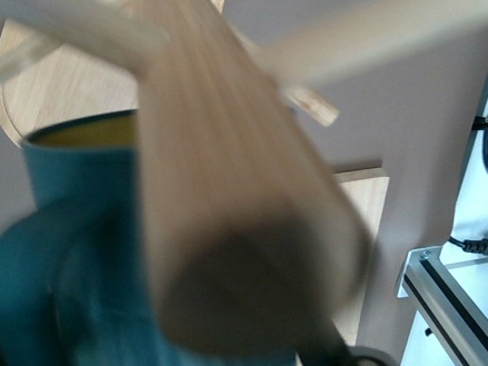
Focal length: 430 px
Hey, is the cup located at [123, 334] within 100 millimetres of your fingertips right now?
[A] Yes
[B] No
[A]
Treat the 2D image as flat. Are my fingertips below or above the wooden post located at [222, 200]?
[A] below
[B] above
[A]
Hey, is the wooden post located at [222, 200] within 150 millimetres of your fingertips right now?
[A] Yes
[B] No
[A]
